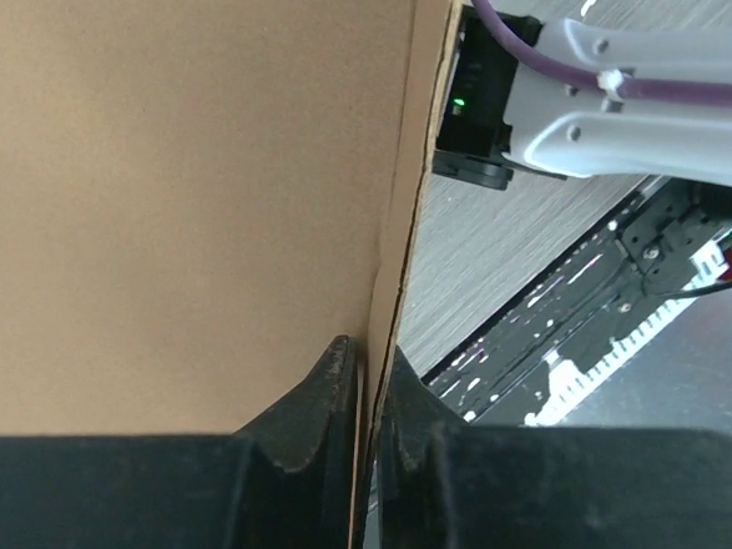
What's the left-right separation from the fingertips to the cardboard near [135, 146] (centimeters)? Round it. left: 6
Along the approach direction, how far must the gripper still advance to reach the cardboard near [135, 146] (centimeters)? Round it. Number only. 3
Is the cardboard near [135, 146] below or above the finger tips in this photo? above
